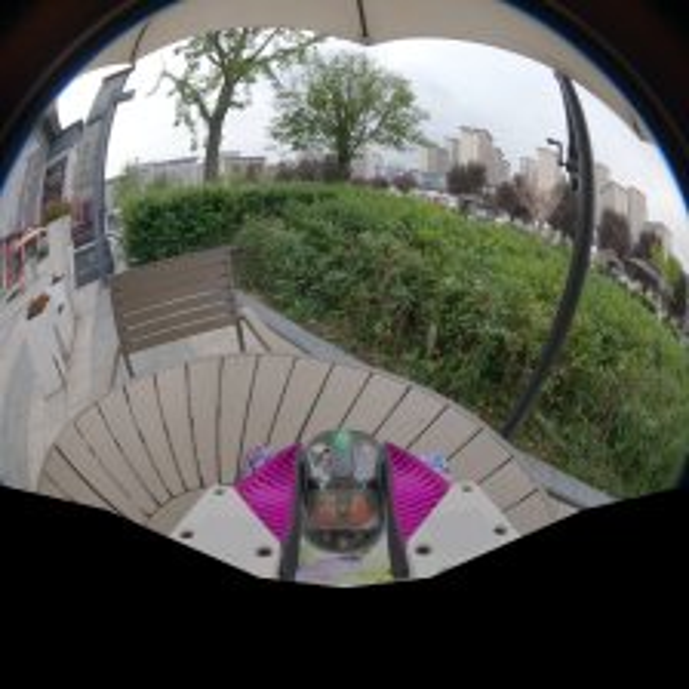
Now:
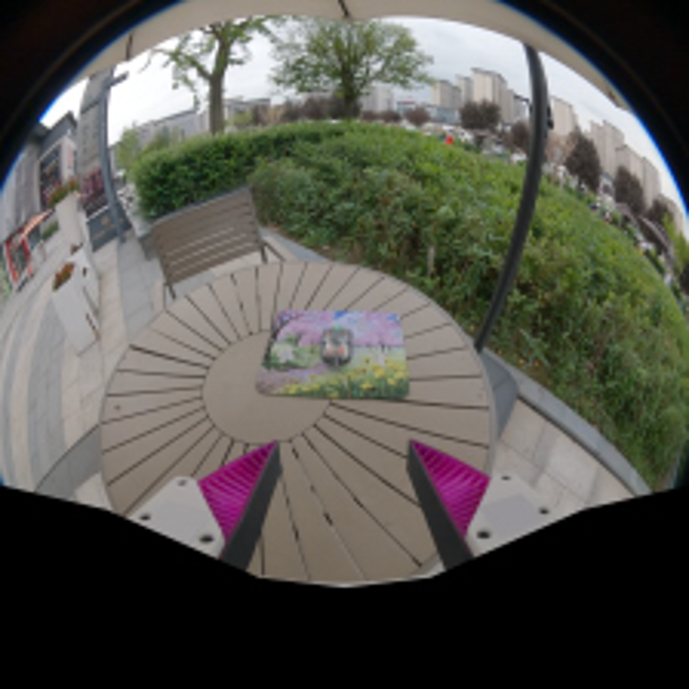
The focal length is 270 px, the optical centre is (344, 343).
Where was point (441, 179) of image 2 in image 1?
[441, 247]
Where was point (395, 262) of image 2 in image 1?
[389, 342]
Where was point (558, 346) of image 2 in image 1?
[568, 421]
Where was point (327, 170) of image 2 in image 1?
[318, 234]
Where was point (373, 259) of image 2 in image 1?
[365, 338]
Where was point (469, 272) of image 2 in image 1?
[477, 352]
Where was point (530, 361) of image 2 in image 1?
[539, 442]
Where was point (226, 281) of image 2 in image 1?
[178, 373]
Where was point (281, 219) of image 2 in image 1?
[265, 286]
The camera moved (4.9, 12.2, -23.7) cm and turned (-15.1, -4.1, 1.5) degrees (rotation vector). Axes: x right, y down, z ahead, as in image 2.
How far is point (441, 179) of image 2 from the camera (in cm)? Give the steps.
In image 1: (441, 247)
Lens distortion: too large to triangulate
Depth ≈ 187.5 cm
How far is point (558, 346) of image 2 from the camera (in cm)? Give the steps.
In image 1: (568, 421)
Lens distortion: too large to triangulate
Depth ≈ 129.5 cm
